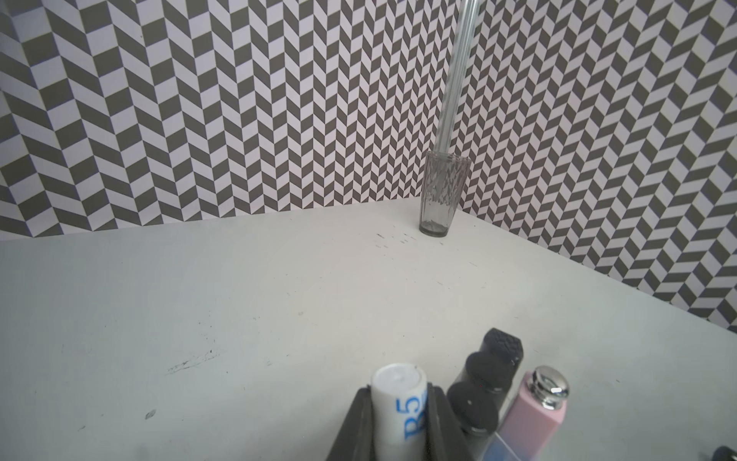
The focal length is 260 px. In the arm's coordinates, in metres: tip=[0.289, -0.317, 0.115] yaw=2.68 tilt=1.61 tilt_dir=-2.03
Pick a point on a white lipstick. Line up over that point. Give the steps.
White lipstick: at (399, 403)
Spot straight below the gripper: (391, 393)
Error right in the image ≈ 0.001 m
Error up in the image ≈ -0.011 m
Image right, in the arm's axes = (cos(yaw), sin(yaw)) = (cos(2.68), sin(2.68)) = (-0.895, 0.445)
Image up, in the arm's axes = (-sin(yaw), cos(yaw)) = (-0.445, -0.895)
Move = error right × image right + error up × image up = 0.001 × (-0.895, 0.445) + (-0.011) × (-0.445, -0.895) = (0.004, 0.010) m
Target = tip + move = (0.289, -0.317) + (0.004, 0.010) = (0.293, -0.307) m
Length of the move = √(0.004² + 0.010²) = 0.011 m
Already lined up (within 0.02 m)? 0.011 < 0.02, so yes
